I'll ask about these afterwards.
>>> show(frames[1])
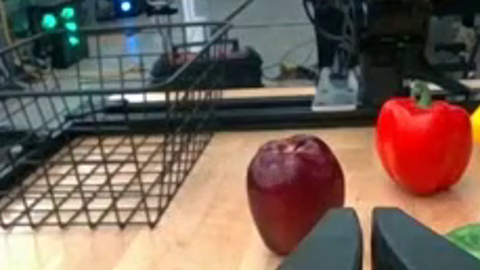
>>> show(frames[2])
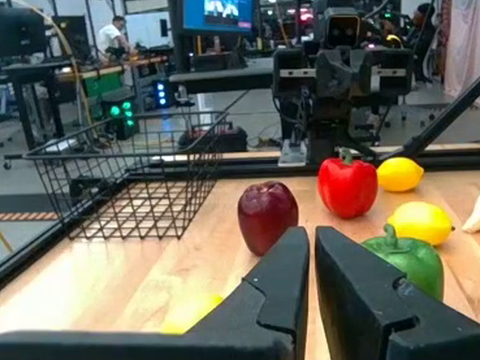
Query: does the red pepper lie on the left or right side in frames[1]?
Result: right
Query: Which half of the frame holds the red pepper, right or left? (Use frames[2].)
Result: right
